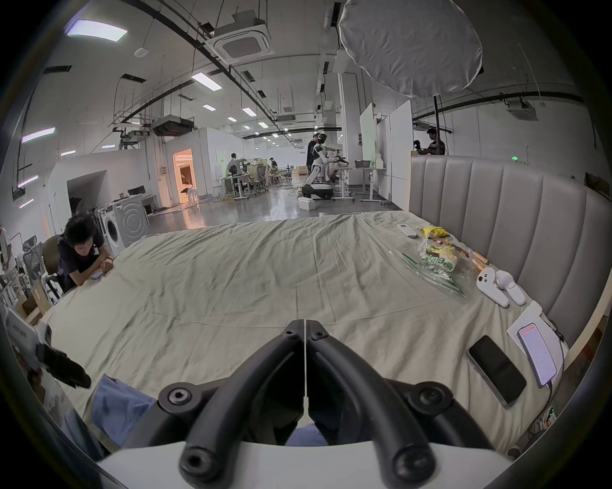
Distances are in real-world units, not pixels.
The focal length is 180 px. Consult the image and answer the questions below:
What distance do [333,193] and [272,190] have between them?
2.854 meters

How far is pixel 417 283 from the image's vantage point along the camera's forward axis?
0.409 m

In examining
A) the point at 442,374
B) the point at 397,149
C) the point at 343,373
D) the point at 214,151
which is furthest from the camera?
the point at 214,151

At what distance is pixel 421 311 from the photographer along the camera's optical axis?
324 millimetres

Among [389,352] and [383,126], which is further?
[383,126]

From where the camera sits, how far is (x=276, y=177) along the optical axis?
6626 millimetres

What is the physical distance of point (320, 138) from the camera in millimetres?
3591

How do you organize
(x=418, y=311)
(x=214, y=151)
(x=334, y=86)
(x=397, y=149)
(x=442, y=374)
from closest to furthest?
(x=442, y=374), (x=418, y=311), (x=397, y=149), (x=334, y=86), (x=214, y=151)

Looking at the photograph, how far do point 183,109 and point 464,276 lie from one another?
8.565 m

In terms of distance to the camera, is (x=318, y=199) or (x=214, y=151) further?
(x=214, y=151)

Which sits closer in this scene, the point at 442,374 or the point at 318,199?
the point at 442,374

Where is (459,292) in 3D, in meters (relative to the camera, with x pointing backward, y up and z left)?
(-0.341, -0.122, -0.388)

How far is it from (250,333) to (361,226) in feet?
2.216

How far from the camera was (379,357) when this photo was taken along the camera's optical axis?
0.816 ft

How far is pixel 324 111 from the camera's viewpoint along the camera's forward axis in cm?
593.9

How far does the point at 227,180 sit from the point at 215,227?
6.143 meters

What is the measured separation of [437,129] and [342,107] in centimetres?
524.5

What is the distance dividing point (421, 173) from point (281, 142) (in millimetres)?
7084

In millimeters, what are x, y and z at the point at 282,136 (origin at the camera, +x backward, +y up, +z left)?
(-6458, 4412, 948)

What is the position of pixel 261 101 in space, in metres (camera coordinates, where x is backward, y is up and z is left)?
(-5.692, 5.801, 1.798)

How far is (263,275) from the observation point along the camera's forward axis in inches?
19.99

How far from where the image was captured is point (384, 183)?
3541 millimetres

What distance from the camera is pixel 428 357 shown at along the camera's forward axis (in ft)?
0.735
